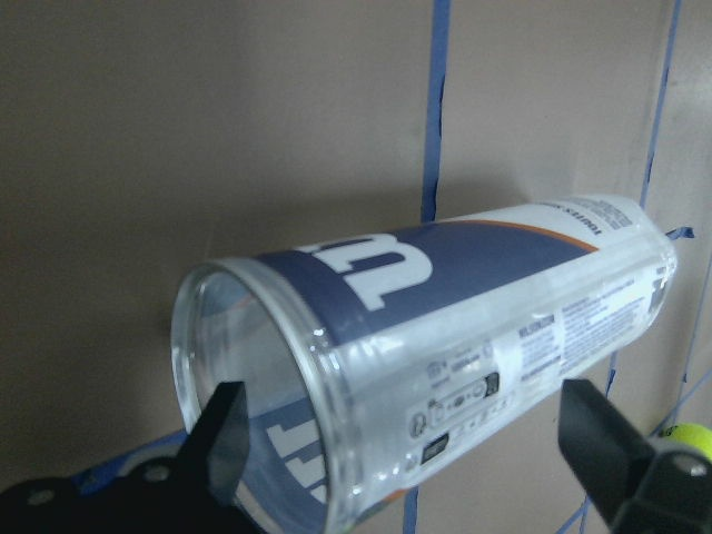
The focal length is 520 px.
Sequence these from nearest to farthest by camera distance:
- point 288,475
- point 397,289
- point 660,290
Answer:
point 397,289, point 288,475, point 660,290

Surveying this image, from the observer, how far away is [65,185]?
0.13 m

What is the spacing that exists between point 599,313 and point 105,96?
6.59 inches

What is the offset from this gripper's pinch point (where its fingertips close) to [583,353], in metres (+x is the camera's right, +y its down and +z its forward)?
(0.064, -0.008, 0.021)

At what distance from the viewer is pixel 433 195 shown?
0.732 ft

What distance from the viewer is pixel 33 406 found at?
135mm

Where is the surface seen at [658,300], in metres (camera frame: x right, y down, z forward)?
(0.125, 0.015, 0.222)

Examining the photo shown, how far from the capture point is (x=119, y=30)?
0.13 meters

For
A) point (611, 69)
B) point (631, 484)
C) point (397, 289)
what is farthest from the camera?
point (611, 69)

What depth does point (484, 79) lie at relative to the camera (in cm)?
22.8

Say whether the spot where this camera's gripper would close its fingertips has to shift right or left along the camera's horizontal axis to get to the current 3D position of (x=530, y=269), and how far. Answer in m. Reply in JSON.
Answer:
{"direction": "right", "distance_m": 0.041}

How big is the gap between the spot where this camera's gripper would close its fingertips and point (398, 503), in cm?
13.1

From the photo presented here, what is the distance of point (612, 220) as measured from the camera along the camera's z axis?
0.21 meters

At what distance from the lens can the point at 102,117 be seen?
0.425 feet

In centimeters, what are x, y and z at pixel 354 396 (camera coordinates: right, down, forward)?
(-0.2, 2.8, 11.1)

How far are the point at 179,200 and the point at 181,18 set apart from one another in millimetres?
48

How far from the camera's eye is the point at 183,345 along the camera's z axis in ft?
0.51

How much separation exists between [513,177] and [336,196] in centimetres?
11.5

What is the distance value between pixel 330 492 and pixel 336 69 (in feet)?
0.43

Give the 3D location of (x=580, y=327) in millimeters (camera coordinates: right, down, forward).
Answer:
(72, 21, 174)

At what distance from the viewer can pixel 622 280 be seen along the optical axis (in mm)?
195

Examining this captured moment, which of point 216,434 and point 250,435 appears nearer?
point 216,434

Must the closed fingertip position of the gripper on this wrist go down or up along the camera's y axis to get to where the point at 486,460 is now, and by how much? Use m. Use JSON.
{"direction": "down", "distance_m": 0.081}

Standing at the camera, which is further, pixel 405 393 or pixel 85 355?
pixel 85 355

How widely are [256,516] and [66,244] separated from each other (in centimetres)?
9.0

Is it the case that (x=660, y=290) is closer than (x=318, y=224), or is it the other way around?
(x=318, y=224)

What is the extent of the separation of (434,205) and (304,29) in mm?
93
